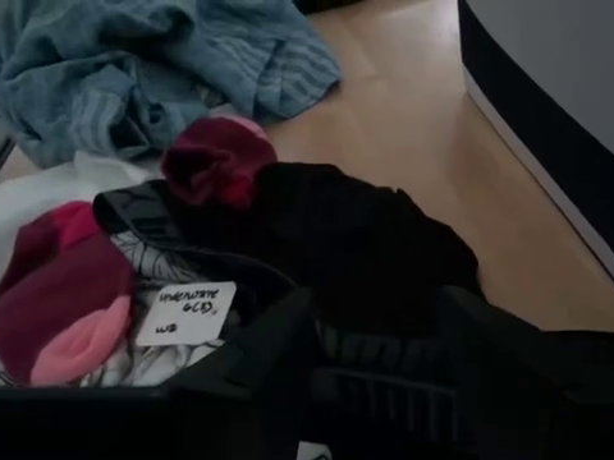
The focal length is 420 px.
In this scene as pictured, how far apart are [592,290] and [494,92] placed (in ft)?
0.544

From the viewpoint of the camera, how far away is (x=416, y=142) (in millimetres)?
347

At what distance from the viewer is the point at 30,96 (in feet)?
1.178

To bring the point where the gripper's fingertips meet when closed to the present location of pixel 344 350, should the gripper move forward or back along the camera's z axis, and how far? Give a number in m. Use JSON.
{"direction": "forward", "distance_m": 0.055}

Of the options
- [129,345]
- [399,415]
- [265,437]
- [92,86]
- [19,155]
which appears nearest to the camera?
[265,437]

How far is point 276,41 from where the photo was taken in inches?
17.31

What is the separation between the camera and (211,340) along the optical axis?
18.8 centimetres

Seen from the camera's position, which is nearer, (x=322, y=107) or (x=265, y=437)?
(x=265, y=437)

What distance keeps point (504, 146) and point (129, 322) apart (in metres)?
0.290

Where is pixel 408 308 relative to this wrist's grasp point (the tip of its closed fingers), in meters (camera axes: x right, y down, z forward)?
(0.029, 0.017, 0.082)

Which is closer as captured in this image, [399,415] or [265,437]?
[265,437]

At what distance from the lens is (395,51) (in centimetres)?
47.0

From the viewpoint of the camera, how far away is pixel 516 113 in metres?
0.277

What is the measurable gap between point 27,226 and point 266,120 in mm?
219

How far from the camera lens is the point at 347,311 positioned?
7.30 inches

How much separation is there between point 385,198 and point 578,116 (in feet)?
0.345

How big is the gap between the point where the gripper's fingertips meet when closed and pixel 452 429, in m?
0.076

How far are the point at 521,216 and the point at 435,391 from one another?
166mm

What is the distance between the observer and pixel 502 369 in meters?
0.071

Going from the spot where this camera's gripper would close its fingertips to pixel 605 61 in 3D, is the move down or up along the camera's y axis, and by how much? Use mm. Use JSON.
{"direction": "up", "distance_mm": 90}

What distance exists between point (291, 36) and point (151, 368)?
376 mm

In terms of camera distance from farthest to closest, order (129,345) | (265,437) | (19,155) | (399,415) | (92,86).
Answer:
(19,155)
(92,86)
(129,345)
(399,415)
(265,437)

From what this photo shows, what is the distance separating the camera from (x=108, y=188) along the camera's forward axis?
0.330 m

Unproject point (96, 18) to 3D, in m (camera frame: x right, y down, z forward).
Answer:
(-0.169, -0.171, 0.346)

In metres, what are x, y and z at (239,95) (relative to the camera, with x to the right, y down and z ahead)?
(-0.063, -0.128, 0.399)

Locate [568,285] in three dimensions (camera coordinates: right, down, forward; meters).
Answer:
(0.148, 0.031, 0.224)

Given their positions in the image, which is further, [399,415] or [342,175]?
[342,175]
